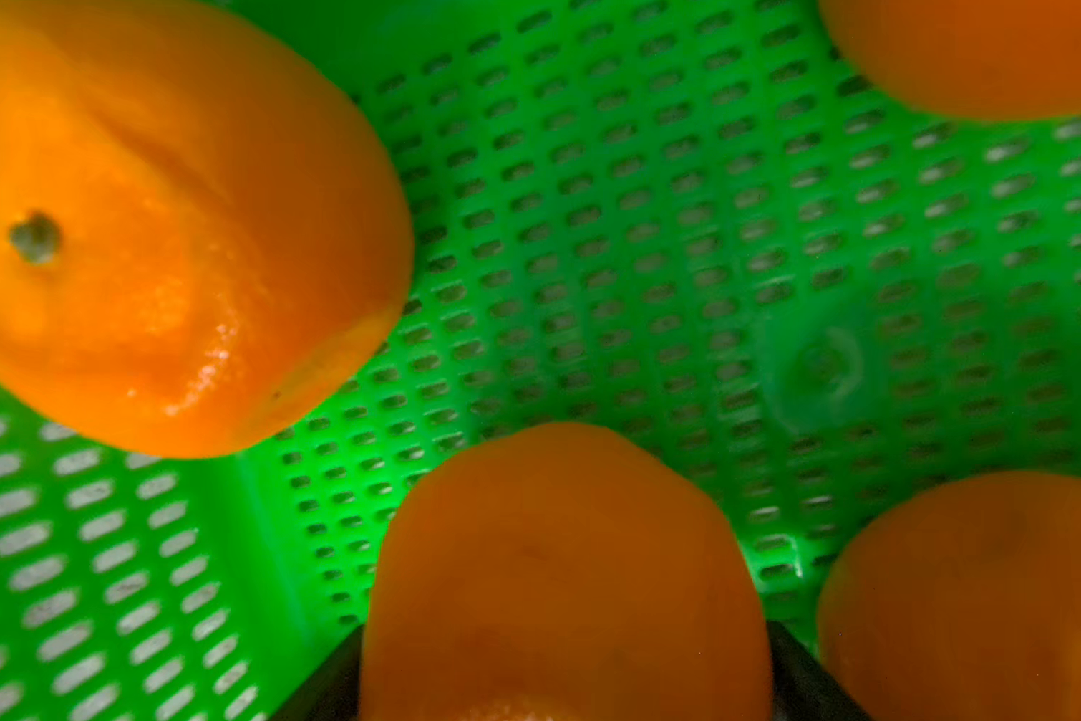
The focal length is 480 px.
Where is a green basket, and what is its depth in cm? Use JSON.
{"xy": [860, 301], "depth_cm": 10.2}
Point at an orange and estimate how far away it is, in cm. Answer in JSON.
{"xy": [169, 241], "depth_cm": 7.0}
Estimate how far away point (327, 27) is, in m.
0.107
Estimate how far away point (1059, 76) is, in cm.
7.2
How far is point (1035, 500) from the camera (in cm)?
8.1
